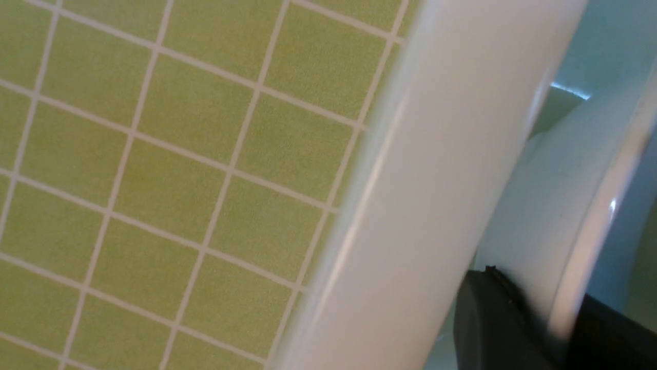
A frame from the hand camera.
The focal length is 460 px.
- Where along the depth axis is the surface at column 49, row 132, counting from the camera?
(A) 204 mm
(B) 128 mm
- (A)
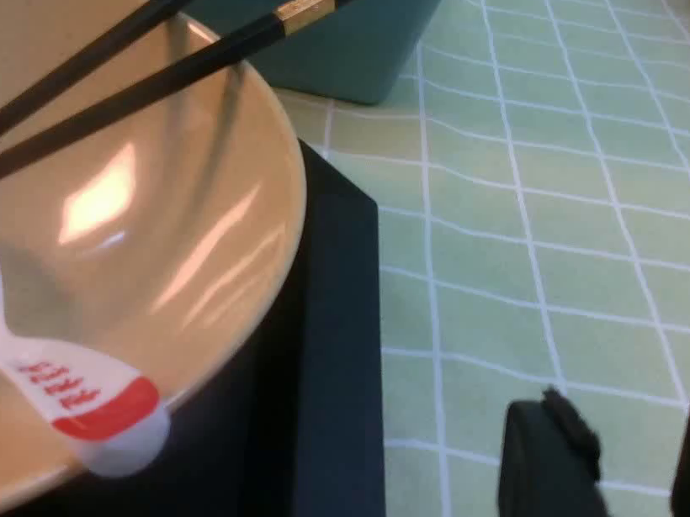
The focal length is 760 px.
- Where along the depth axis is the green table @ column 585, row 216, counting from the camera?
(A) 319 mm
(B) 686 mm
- (A)
